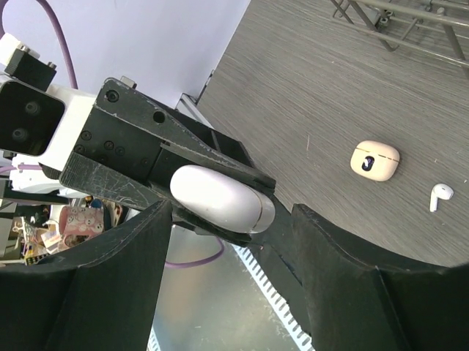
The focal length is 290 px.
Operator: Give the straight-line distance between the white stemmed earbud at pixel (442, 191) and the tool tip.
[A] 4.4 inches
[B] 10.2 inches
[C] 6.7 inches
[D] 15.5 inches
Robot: B
